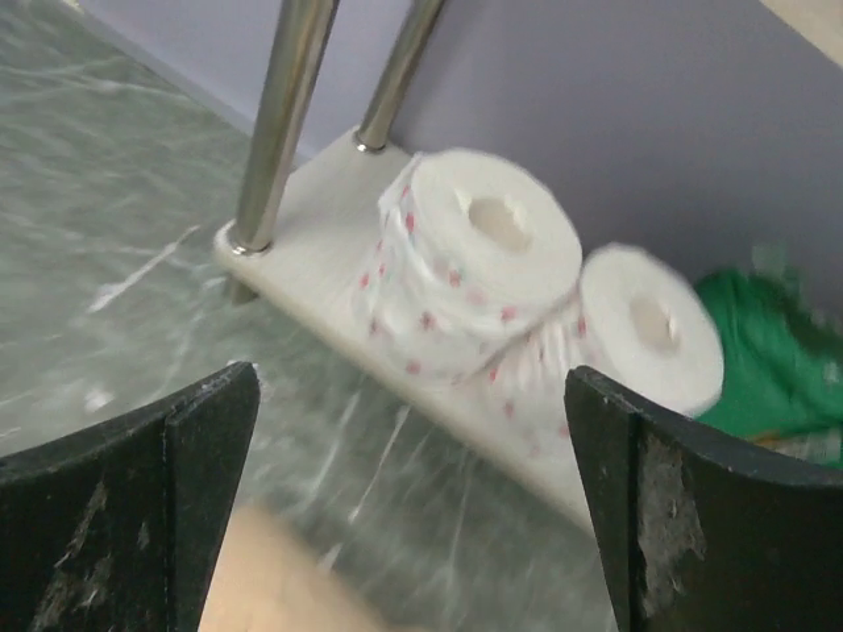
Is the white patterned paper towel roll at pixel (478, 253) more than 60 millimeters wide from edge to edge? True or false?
True

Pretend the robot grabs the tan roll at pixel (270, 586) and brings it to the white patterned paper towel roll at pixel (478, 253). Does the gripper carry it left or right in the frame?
right

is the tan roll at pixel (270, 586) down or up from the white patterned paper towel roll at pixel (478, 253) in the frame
down

